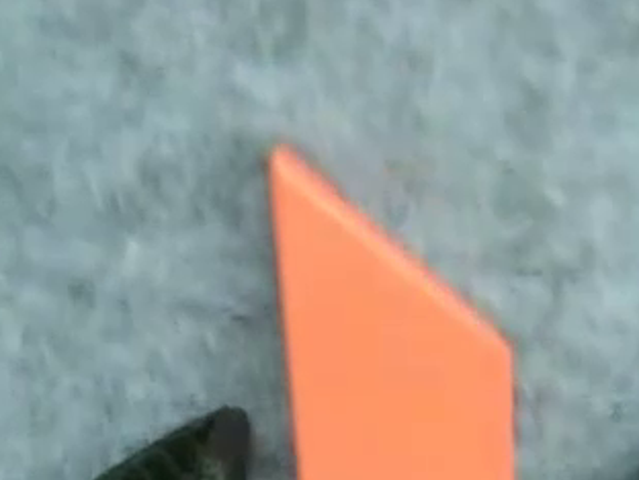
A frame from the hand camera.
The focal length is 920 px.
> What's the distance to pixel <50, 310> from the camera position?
~112 mm
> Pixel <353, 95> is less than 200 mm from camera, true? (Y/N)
Y
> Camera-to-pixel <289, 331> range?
~103 mm
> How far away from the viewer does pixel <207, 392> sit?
~114 mm
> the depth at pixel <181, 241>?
~110 mm
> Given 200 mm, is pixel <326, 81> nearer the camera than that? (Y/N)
Y
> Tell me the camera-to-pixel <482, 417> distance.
~106 mm
